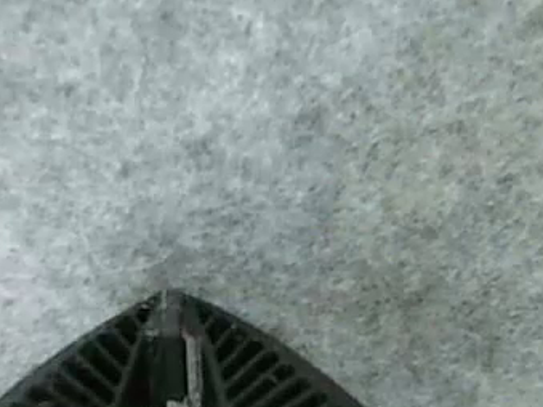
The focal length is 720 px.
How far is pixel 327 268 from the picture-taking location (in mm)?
154

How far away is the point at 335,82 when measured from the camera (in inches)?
5.73

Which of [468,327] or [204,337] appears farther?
[468,327]

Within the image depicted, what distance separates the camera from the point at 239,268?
15.1 centimetres

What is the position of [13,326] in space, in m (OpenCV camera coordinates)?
(-0.053, 0.025, 0.148)

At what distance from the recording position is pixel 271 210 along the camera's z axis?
0.490ft

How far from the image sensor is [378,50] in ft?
0.477

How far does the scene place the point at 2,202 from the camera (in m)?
0.142

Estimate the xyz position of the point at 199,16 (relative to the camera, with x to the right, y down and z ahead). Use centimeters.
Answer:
(-1.4, -3.6, 13.9)

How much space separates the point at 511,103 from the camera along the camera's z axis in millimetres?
151

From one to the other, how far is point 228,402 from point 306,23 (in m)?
0.077

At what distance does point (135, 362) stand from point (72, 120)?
54mm

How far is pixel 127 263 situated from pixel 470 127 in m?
0.076

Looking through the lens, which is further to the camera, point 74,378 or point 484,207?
point 484,207

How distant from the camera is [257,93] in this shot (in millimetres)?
144

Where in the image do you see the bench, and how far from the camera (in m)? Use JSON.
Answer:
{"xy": [391, 40], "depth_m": 0.145}
